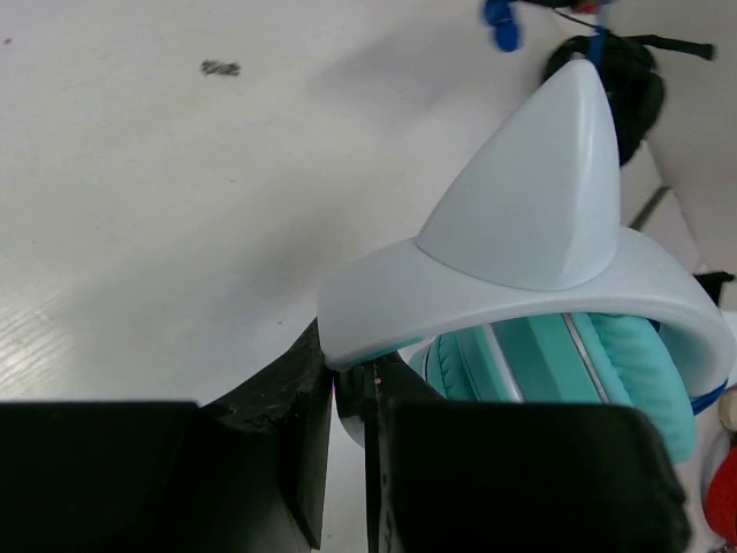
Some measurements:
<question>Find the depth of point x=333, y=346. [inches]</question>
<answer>That's 4.3 in.</answer>
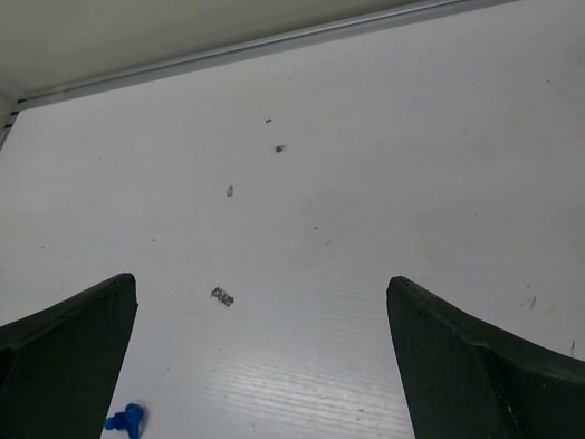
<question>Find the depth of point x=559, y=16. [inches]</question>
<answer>That's 15.8 in.</answer>
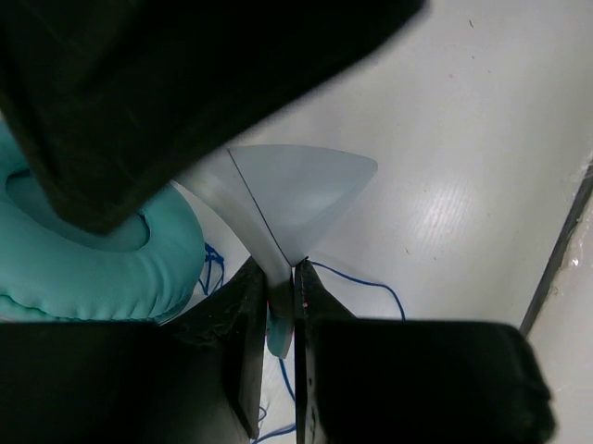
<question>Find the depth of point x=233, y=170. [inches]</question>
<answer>That's 4.3 in.</answer>
